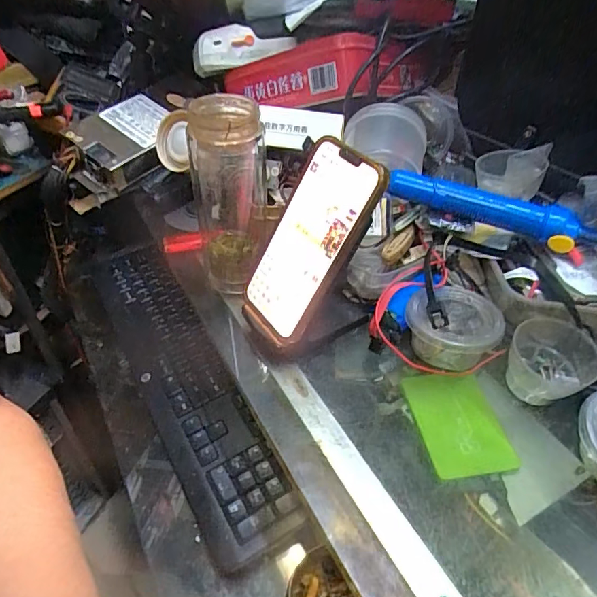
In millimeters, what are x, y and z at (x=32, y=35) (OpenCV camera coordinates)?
(-449, -445, 781)

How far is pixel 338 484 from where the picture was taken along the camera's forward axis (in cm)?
32.7

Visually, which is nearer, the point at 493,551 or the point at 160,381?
the point at 493,551

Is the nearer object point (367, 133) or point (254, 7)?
point (367, 133)

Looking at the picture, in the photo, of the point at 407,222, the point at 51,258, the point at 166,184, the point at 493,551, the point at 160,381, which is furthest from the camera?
the point at 51,258

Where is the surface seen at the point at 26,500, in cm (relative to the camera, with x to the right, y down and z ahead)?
(-16.0, 11.9, 27.3)

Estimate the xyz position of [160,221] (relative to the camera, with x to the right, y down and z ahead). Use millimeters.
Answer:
(-171, -95, 570)

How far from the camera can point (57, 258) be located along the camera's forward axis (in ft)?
2.13

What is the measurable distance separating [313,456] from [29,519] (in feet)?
0.59

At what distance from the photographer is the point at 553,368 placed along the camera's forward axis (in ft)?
1.25

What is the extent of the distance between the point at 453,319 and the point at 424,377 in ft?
0.21

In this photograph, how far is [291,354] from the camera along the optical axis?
39.9cm

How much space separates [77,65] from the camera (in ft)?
2.63

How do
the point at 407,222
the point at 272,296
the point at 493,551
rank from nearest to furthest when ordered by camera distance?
the point at 493,551
the point at 272,296
the point at 407,222

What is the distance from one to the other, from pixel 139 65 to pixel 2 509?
0.66 m

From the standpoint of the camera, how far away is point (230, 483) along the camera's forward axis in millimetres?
433

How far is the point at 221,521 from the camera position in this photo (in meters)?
0.41

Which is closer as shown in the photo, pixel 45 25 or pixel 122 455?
pixel 122 455

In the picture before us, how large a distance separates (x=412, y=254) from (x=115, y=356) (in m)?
0.37

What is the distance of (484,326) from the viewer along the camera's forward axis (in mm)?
392

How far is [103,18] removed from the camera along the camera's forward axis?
0.71 m

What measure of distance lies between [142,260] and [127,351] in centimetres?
16.3

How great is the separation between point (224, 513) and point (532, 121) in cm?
47.5
